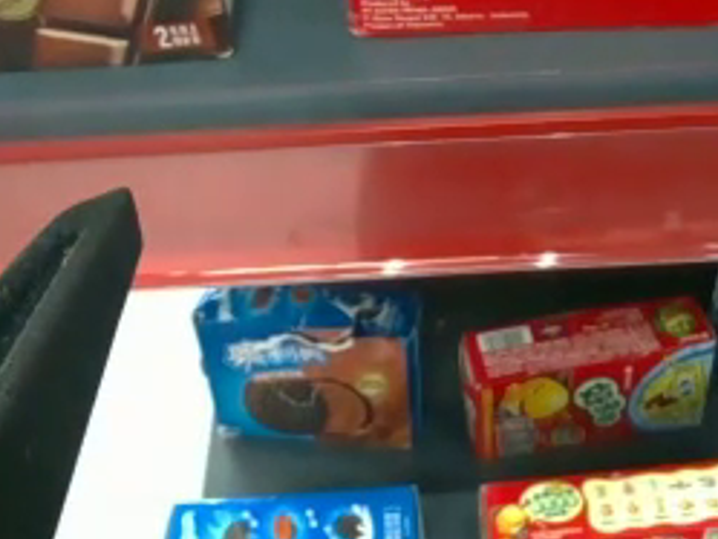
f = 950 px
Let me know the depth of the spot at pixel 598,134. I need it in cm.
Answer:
21.5
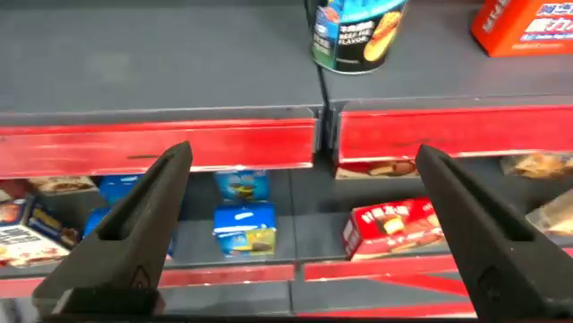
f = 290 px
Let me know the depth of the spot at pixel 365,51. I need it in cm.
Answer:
21.6
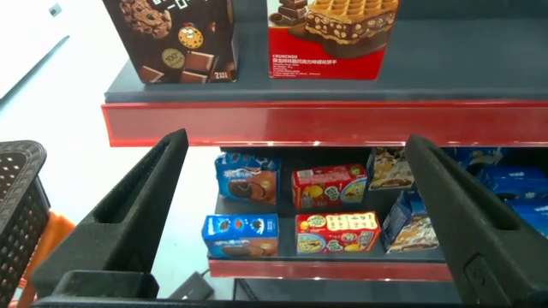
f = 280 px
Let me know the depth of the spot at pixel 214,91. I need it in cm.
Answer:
23.2
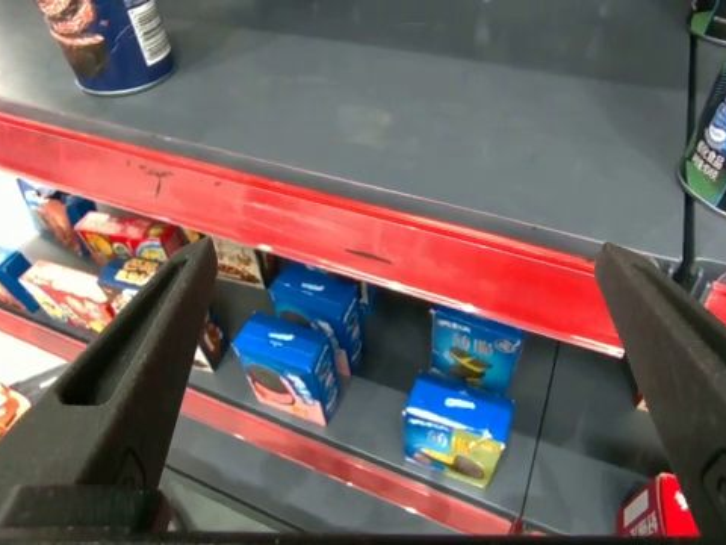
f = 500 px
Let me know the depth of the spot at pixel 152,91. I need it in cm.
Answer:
33.4
